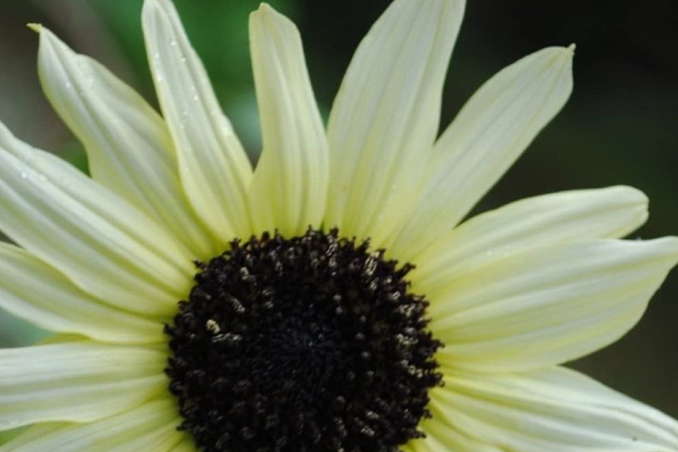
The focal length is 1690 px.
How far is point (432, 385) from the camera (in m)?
0.261
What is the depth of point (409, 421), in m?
0.261
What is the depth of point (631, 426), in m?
0.250
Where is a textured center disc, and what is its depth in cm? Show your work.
Position in the image: (301, 360)
Endpoints: (166, 327), (426, 392)
Apparent size = sqrt((426 - 166)^2 + (392 - 327)^2) = 268 px
True size ≈ 4.1 cm
Depth = focal length * true size / apparent size = 1690 * 4.1 / 268 = 25.9 cm
